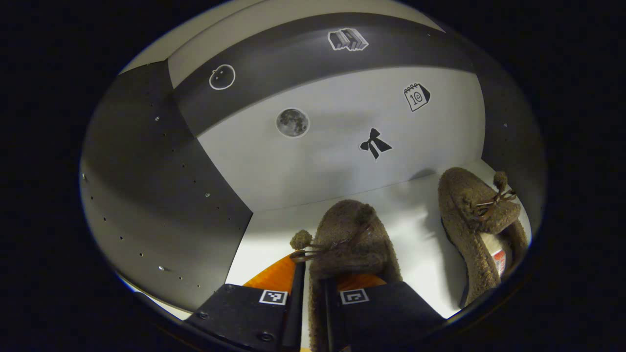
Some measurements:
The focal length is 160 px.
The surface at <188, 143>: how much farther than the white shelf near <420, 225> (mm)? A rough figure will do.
25 millimetres
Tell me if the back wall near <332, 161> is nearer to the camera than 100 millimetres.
No
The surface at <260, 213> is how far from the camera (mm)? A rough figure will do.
297 millimetres
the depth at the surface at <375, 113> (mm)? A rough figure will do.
172 millimetres
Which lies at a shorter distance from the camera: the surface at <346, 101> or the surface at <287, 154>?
The surface at <346, 101>
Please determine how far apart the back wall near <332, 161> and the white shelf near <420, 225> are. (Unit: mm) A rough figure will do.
160 millimetres
